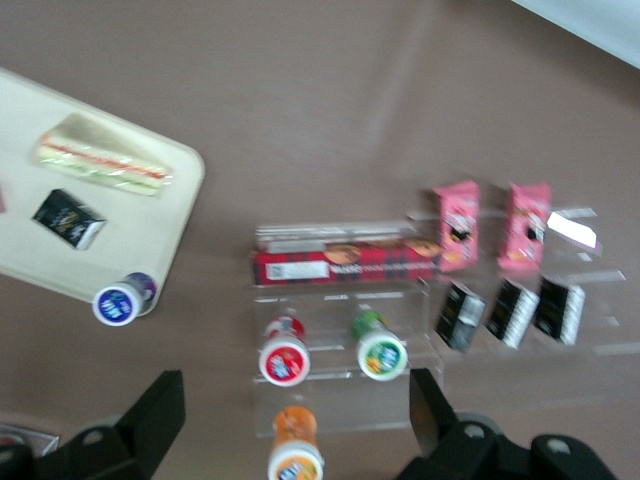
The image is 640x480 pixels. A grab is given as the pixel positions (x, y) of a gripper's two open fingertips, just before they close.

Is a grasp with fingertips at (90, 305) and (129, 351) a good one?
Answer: No

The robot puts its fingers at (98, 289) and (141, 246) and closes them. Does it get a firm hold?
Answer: No

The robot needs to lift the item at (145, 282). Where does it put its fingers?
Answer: [[106, 278], [144, 319]]

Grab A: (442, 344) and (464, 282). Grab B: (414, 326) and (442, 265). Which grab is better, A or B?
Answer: A

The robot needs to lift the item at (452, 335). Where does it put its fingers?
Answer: [[434, 340], [483, 296]]

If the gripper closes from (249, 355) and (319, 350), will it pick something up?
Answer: Yes

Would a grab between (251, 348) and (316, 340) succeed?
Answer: Yes

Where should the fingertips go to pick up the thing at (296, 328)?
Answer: [[252, 352], [317, 352]]

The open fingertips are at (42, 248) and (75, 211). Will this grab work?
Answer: No

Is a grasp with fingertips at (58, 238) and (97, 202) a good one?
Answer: Yes

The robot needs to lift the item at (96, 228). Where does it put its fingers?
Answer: [[63, 243], [86, 192]]

